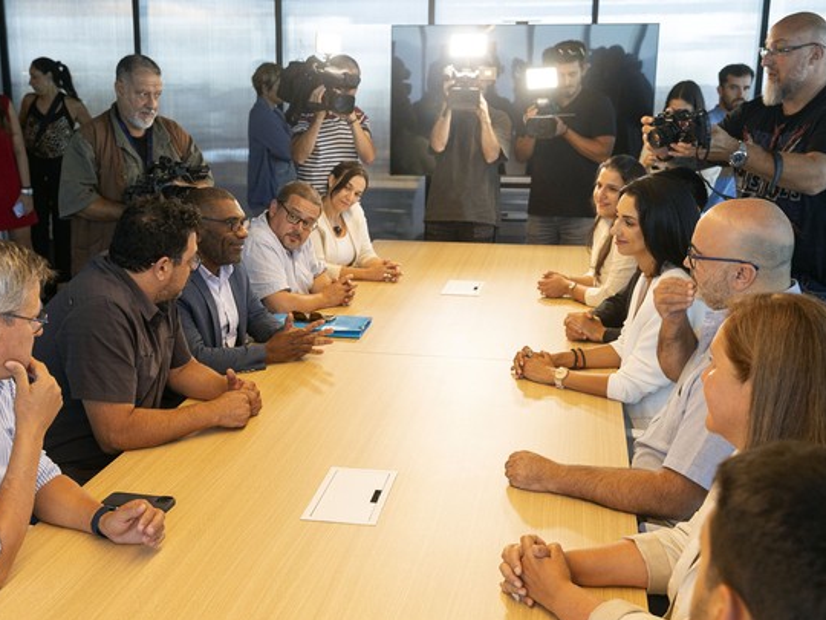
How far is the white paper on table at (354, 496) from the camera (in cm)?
215.0
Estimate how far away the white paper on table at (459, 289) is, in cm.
455.1
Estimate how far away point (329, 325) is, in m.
3.72
